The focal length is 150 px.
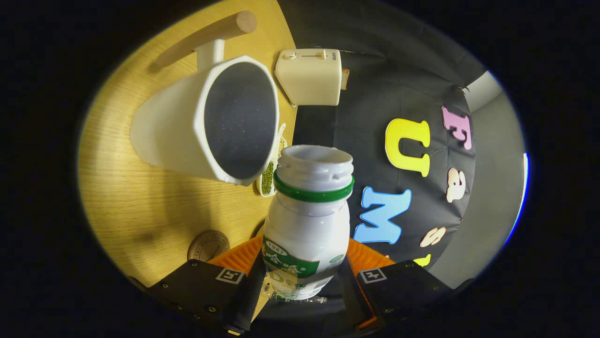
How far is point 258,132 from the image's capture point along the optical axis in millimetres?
119

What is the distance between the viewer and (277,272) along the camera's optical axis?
0.310 ft

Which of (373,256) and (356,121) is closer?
(373,256)

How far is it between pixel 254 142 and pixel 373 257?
5.52 inches

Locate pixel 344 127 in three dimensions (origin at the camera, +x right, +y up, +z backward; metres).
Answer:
(0.206, 0.283, -0.743)

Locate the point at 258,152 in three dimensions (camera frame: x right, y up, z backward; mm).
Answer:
(-36, 20, -117)

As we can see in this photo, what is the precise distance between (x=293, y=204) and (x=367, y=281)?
0.066 meters

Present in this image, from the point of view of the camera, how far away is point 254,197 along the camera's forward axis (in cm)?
35.6

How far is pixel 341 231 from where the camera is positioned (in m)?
0.086

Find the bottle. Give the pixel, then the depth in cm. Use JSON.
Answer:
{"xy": [307, 220], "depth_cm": 7.7}

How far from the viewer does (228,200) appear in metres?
0.246

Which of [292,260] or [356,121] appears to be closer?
[292,260]

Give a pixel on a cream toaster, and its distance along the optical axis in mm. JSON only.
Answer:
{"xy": [309, 77], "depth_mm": 363}

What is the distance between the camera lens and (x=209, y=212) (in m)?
0.195

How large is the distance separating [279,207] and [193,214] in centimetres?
15.9

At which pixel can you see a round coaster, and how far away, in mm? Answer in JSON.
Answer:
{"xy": [208, 245], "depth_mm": 175}

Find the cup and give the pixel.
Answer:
(211, 122)

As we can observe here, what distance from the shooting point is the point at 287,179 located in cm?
7.5

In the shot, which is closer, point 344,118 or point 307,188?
point 307,188

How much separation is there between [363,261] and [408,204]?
0.803 m

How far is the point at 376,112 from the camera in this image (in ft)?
2.402
